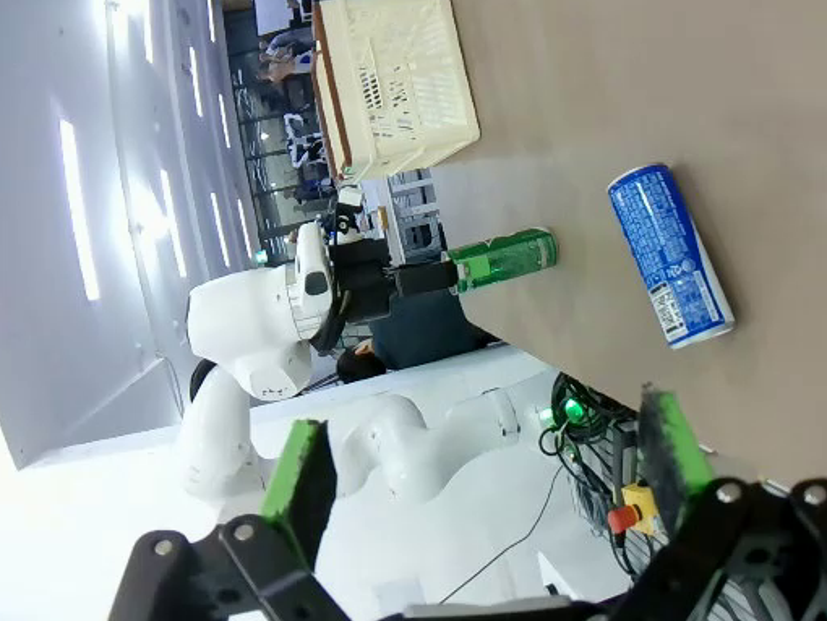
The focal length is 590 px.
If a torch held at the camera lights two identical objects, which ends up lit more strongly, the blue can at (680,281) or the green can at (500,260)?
the blue can
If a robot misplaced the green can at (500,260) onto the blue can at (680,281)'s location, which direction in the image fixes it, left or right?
left
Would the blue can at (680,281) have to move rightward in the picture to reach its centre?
no
